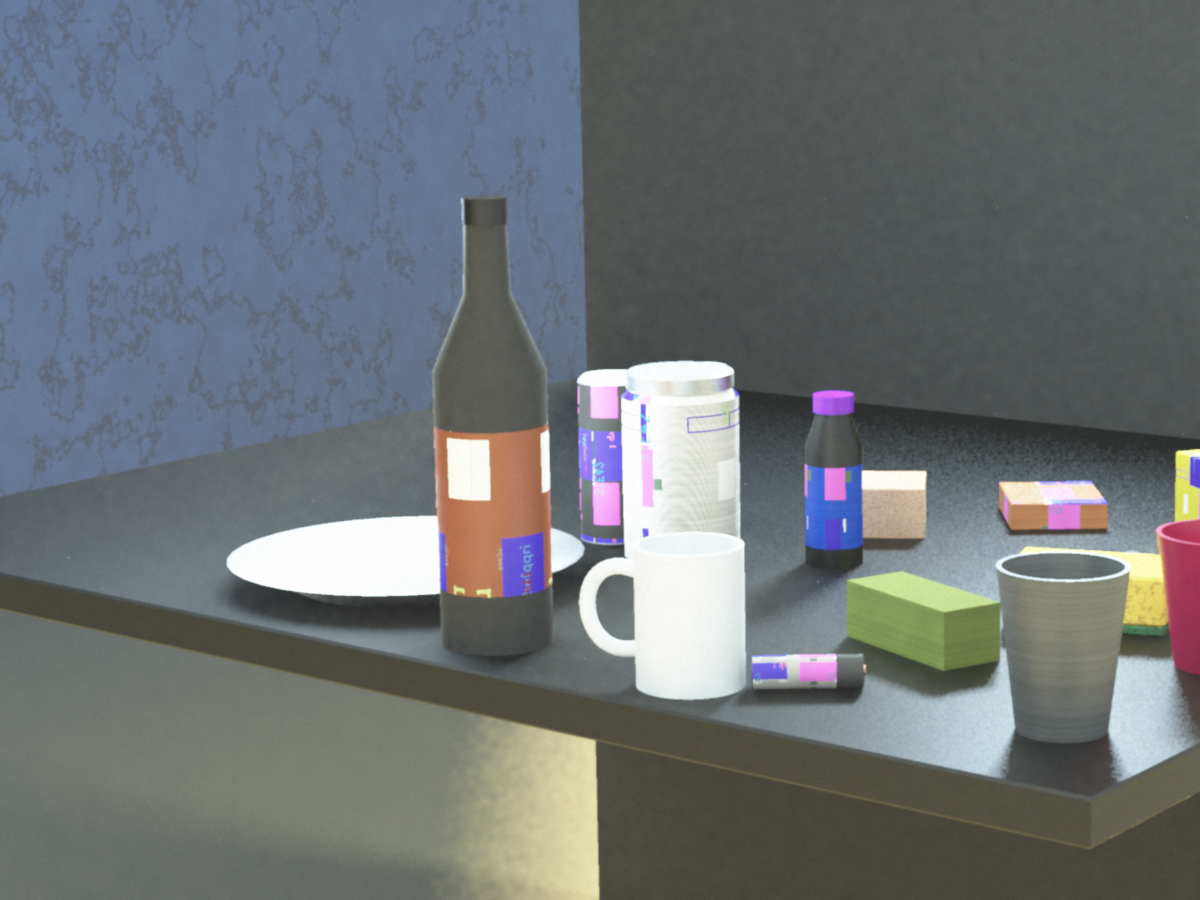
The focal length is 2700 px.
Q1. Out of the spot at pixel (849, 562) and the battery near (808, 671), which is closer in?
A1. battery near (808, 671)

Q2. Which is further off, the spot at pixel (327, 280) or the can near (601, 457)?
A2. spot at pixel (327, 280)

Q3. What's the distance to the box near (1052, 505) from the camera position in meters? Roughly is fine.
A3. 2.1

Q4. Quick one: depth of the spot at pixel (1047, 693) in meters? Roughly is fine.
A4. 1.6

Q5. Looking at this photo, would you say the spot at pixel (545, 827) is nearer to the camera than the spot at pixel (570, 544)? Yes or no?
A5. no

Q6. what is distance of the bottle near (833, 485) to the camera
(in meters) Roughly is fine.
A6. 2.0

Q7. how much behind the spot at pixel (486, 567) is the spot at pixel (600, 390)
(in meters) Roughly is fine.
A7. 0.3

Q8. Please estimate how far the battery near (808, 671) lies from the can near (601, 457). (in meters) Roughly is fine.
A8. 0.4

